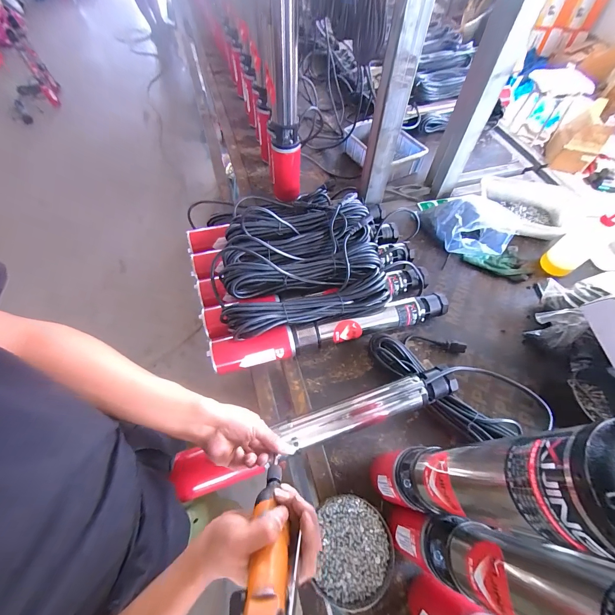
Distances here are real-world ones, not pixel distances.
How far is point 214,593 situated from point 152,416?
1.357m

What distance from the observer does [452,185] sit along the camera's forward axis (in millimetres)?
921

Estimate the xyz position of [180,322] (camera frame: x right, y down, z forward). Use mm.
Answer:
(-756, 87, 1738)

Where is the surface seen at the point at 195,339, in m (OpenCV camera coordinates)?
(-0.602, 0.175, 1.577)

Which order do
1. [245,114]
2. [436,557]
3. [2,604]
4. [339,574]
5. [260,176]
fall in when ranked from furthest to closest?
[245,114] > [260,176] > [339,574] > [436,557] > [2,604]

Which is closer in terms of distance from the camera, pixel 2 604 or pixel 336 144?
pixel 2 604

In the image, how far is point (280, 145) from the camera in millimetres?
748

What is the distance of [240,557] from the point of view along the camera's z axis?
27.8 cm

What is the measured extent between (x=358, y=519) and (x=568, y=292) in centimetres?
68.1

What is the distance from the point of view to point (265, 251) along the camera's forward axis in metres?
0.654

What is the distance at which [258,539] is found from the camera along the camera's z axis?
27.6 centimetres

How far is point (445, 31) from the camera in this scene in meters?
1.301

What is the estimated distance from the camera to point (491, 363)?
0.671m

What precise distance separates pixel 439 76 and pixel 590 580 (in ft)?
4.874

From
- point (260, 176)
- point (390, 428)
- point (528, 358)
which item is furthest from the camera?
point (260, 176)

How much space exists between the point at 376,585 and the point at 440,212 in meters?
0.827

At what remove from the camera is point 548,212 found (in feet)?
2.961

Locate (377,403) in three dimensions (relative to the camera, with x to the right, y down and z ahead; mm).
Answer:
(127, 173, 530)

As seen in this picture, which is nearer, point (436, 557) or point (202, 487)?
point (436, 557)

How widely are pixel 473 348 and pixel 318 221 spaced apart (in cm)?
46.1

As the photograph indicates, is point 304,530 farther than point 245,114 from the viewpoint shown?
No

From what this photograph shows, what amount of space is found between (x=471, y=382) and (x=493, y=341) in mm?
124

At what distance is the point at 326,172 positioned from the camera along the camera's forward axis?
100.4cm
